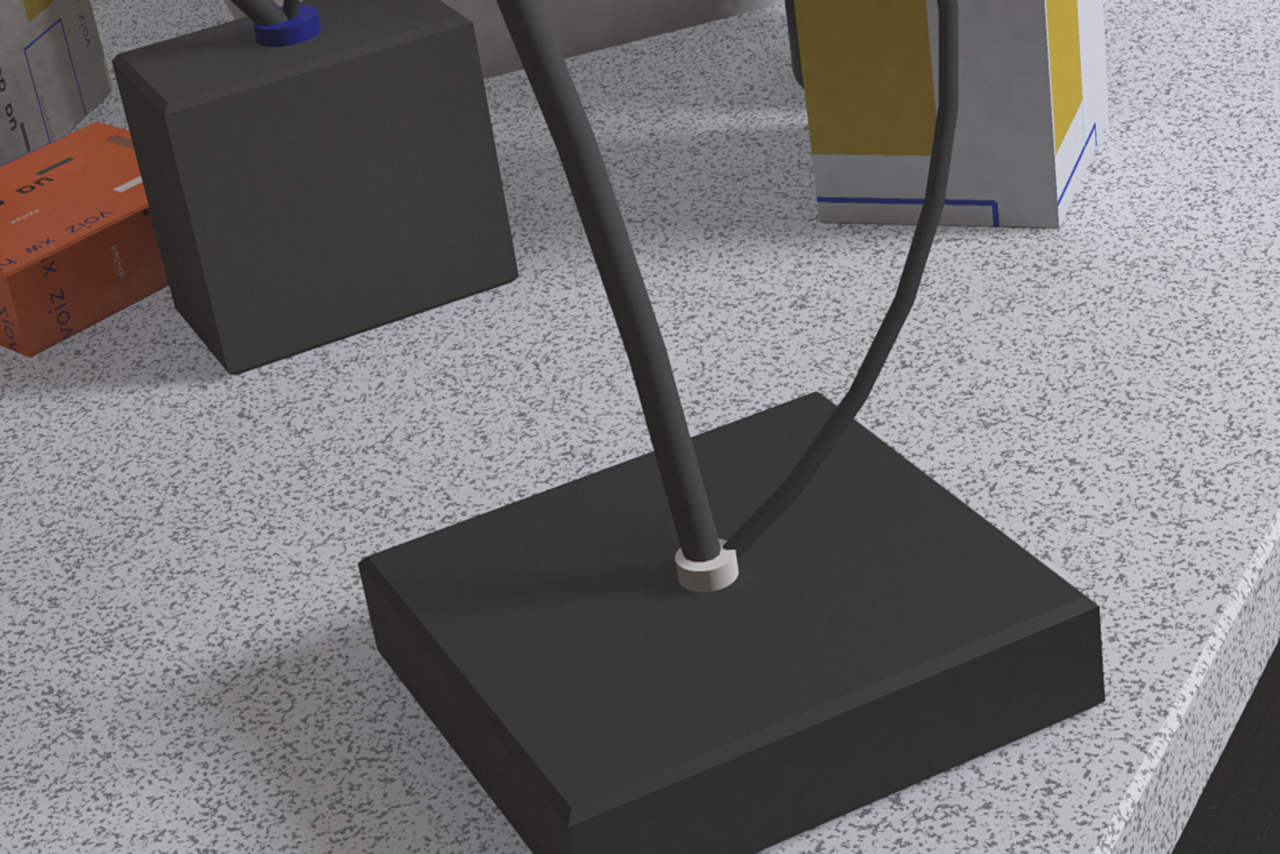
Question: How far off is the box at (73,238) from the point at (88,638)? Tell me briefly.
Answer: I get 6.7 inches.

Question: What is the Euclidean distance between the point at (1054,520) and the point at (979,405)? Tell me briefly.
Answer: Around 2.2 inches.

Question: Determine whether the point at (720,419) is positioned at a distance of less than 59 inches from the camera. Yes or no?
Answer: Yes

